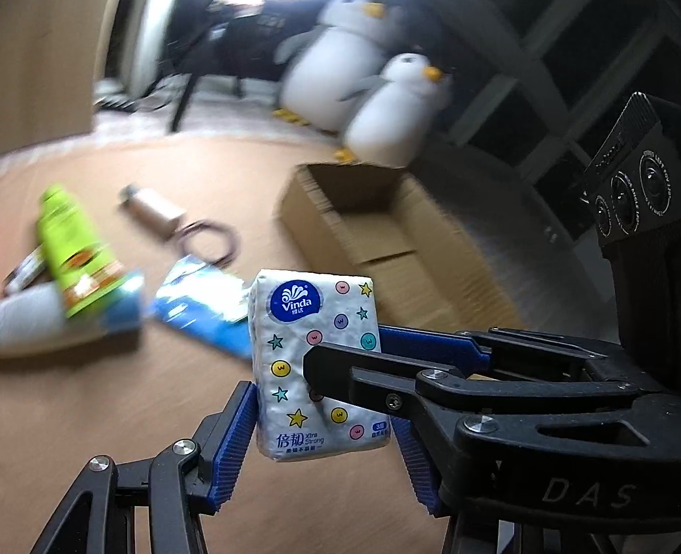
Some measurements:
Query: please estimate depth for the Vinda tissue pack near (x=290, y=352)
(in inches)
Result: About 4.4 inches.
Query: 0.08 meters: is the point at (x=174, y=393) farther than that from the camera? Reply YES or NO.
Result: YES.
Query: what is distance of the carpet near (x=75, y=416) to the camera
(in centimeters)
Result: About 13.5 centimeters.
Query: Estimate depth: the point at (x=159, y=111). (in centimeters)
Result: About 37.3 centimeters.
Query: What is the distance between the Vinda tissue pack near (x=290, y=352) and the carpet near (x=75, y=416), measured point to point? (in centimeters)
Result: About 17.9 centimeters.
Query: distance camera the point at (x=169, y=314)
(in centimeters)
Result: About 21.4 centimeters.
